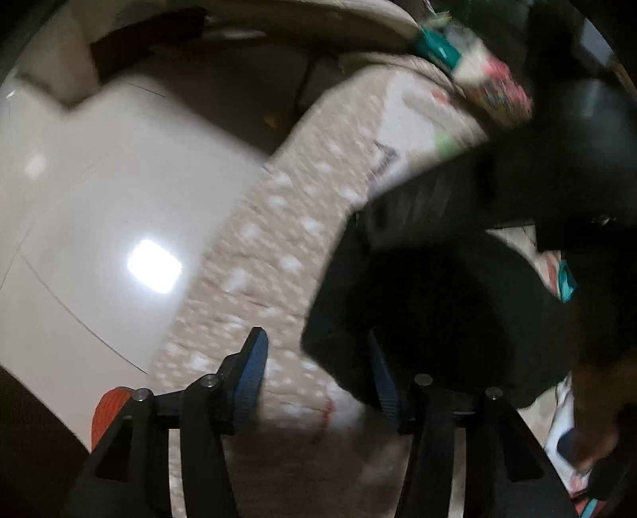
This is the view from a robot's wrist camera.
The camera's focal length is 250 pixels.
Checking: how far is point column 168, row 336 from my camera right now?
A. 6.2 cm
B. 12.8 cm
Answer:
B
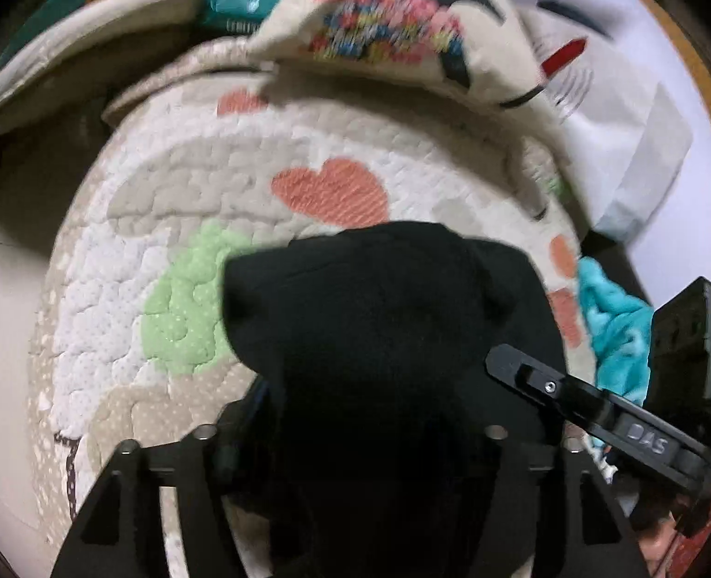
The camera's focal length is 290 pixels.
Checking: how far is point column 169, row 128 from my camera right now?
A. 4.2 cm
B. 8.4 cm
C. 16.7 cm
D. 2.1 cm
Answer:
C
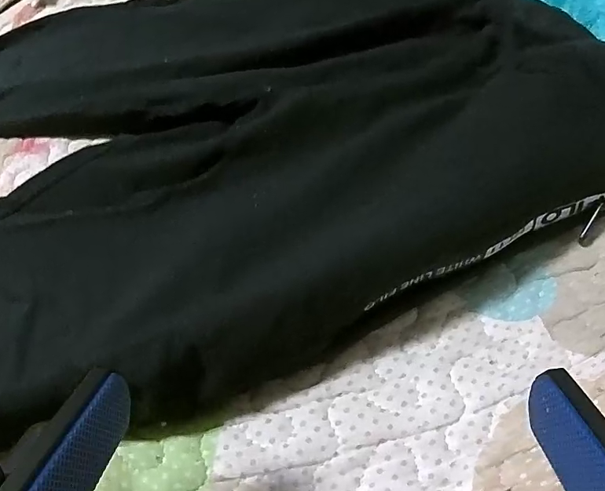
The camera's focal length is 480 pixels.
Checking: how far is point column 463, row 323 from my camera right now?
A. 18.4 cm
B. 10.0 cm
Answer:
A
